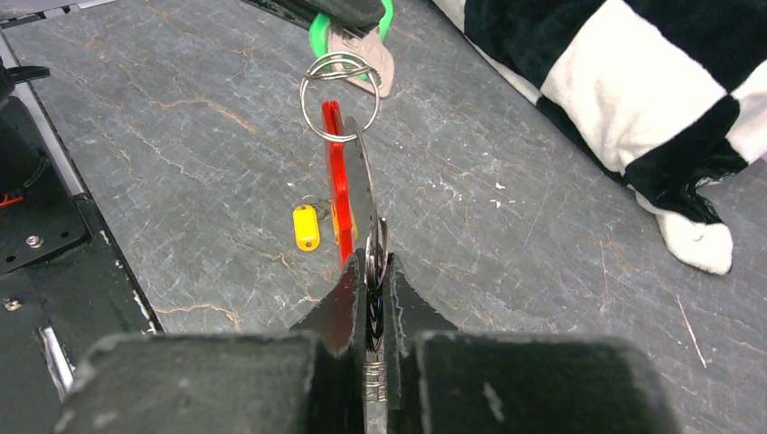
[request] Would a leftward sideways sweep of the gripper, in the camera's view, be the direction that could clip the yellow key at (305, 214)?
[reply] yes
[request] In the camera image, with column numbers increasing rightward, does the yellow key at (305, 214) have a larger or smaller column number than the gripper?
[reply] smaller
